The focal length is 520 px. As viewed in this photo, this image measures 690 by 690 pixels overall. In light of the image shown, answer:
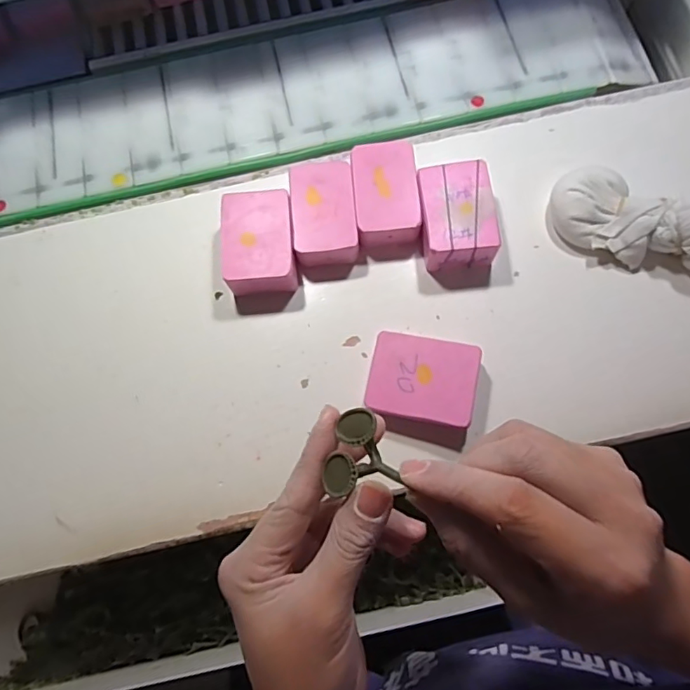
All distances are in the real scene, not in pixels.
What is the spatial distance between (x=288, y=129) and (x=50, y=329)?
23.6cm

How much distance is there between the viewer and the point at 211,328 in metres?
0.377

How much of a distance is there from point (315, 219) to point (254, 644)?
26.3 cm

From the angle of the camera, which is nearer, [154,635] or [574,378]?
[574,378]

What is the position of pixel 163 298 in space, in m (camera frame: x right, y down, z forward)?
(-0.135, -0.035, 0.387)

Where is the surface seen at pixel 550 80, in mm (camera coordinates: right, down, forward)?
(164, -210, 414)

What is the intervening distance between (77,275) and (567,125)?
0.402 m

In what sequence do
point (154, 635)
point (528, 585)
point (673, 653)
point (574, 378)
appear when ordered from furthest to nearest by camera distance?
point (154, 635) > point (574, 378) > point (673, 653) > point (528, 585)

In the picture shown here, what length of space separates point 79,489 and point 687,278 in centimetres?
45.0

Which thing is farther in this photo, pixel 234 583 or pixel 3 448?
pixel 3 448

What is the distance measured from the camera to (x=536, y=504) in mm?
187

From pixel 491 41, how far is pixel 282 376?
0.324m

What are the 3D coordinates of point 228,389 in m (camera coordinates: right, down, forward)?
(-0.082, 0.031, 0.365)

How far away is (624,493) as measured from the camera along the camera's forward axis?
19.4 centimetres

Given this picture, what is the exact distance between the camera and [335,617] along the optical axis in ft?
0.701

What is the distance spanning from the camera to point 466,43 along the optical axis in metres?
0.429

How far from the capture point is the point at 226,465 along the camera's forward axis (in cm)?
35.3

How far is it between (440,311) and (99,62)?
364 mm

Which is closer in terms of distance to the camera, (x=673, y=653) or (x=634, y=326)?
(x=673, y=653)

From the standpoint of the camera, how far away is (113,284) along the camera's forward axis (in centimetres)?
39.2

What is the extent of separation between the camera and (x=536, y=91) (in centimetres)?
41.5

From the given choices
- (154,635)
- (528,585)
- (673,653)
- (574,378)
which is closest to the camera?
(528,585)

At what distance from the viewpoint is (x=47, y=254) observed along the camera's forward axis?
40.1cm
